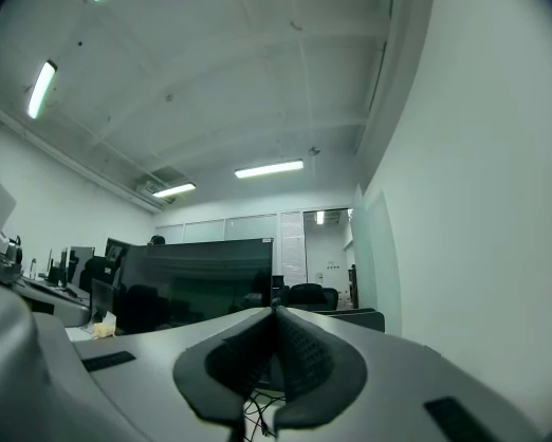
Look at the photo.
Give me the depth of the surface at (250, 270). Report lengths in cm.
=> That's 39.7 cm.
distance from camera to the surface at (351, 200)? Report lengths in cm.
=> The depth is 340.2 cm.
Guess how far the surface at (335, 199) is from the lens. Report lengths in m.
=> Looks like 3.492 m.
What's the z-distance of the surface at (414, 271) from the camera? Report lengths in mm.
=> Roughly 1382 mm.
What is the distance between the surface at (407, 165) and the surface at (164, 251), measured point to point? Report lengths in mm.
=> 2227 mm or so.
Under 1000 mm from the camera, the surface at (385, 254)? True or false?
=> False.
